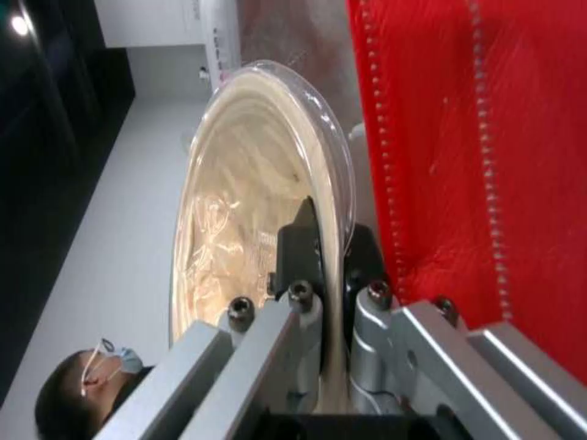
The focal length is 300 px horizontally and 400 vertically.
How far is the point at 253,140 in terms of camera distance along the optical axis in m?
0.17

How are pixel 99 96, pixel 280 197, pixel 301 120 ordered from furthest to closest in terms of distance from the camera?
pixel 99 96, pixel 280 197, pixel 301 120

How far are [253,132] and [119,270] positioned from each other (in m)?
3.92

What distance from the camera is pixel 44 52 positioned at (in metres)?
3.52

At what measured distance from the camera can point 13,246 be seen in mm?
3085

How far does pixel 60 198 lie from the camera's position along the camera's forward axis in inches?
147.55

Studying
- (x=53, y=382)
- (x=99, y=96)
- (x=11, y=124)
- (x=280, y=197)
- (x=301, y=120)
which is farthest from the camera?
(x=99, y=96)

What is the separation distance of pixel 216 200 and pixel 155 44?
16.560ft

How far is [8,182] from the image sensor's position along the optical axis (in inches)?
126.44

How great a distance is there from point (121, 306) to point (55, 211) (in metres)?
1.37

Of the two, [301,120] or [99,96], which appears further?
[99,96]

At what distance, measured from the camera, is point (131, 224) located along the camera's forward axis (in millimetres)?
3792

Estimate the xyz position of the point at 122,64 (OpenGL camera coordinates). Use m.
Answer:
(-2.730, 1.897, -4.707)

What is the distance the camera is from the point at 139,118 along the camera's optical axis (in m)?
4.74

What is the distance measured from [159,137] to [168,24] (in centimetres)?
122.9

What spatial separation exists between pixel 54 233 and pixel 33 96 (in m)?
1.25

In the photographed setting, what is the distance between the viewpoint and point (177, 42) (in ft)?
14.32

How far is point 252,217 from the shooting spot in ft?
0.62

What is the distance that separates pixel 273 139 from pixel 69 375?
1068mm

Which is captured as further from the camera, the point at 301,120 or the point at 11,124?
the point at 11,124

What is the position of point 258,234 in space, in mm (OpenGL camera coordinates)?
(-22, -6, -189)

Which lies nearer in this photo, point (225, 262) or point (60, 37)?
point (225, 262)

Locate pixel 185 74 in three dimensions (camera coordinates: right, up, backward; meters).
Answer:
(-1.675, 1.723, -4.602)
